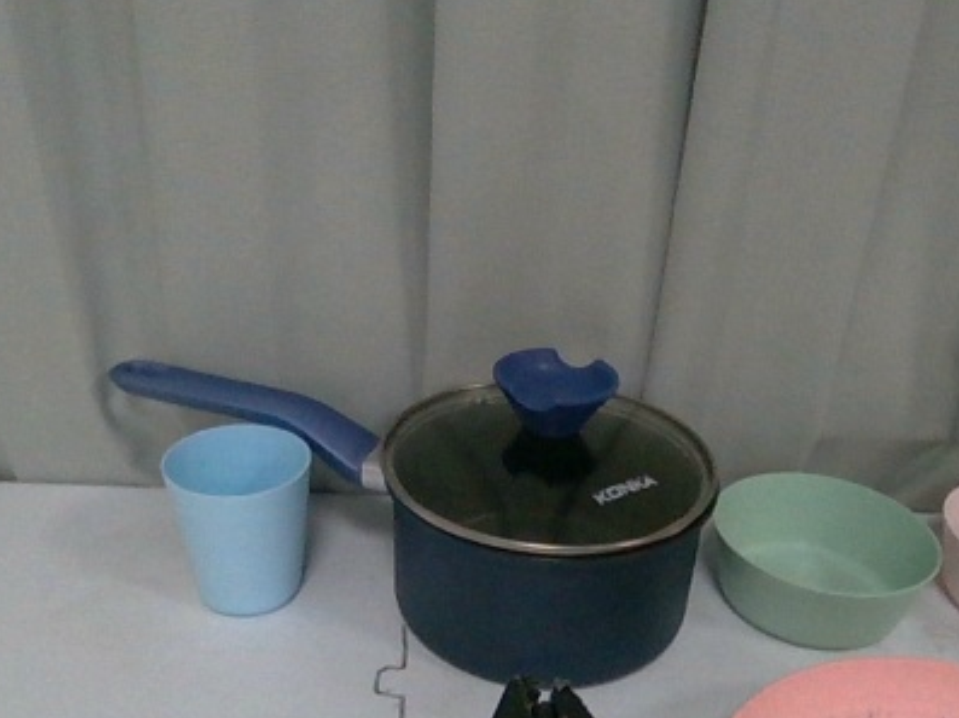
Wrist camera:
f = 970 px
The light blue cup located at (x=247, y=576), length end to end?
(a) 0.062 m (b) 0.104 m
(b) 0.104 m
Can you estimate how wide the light blue cup located at (x=247, y=576) actually is?
(a) 0.036 m (b) 0.116 m (c) 0.065 m (d) 0.020 m
(c) 0.065 m
I'd like the distance from the camera to the lid located at (x=629, y=482).
(a) 4.016 m (b) 0.463 m (c) 0.951 m (d) 1.954 m
(b) 0.463 m
Can you tell how far the light blue cup located at (x=247, y=576) is from the camera?
(a) 0.233 m (b) 0.507 m (c) 0.107 m
(b) 0.507 m
